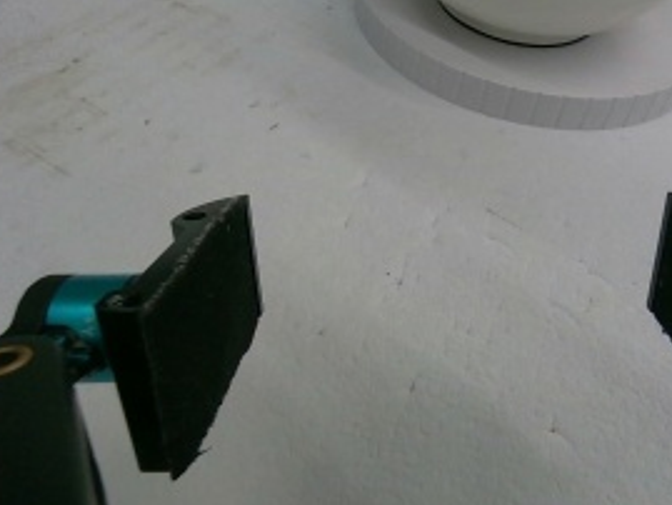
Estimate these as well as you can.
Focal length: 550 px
### Less than 30 cm between the lens and point (650, 93)? Reply YES or NO.
YES

### Judge whether point (118, 73) lies more than 10 cm away from the camera. Reply YES or NO.
YES

### Tell me how far it is between point (186, 63) and point (163, 501).
17 cm

### What's the distance from my viewpoint to point (163, 501)?
12 cm

### Please report the distance between the lens and point (186, 63).
23 cm

### Q: distance between point (223, 131) and point (630, 88)?
16 cm

### Calculate the distance from point (251, 73) to point (118, 73).
5 cm

### Report the depth value at point (251, 73).
22 cm

